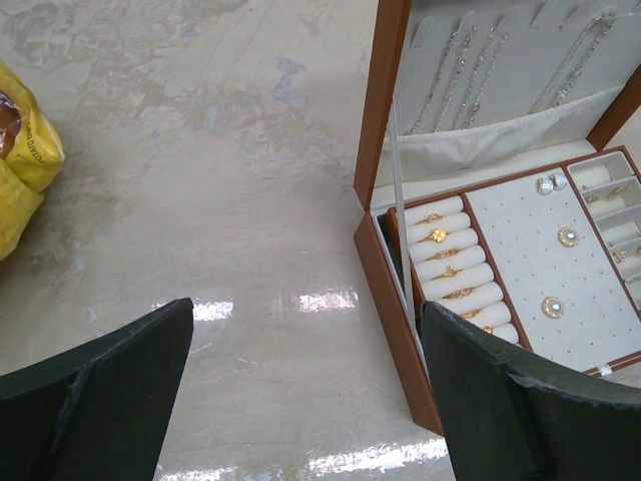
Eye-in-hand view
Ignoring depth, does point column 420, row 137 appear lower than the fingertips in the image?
No
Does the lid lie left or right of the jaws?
Right
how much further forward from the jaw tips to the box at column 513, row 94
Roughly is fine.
179 mm
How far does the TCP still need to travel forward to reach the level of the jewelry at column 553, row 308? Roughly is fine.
73 mm
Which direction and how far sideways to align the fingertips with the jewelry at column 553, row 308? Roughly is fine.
175 mm to the right
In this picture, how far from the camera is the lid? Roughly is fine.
258 mm
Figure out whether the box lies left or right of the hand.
Right
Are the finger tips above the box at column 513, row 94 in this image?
No
